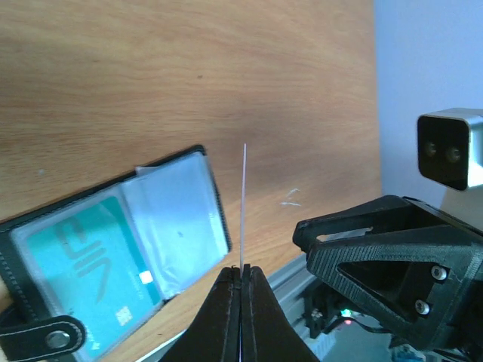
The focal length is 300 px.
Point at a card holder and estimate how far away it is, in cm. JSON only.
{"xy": [96, 259], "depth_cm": 17.9}
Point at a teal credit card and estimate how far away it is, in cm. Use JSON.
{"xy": [94, 277], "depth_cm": 17.9}
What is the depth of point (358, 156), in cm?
53.3
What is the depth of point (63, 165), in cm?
17.4
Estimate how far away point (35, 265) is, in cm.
15.6
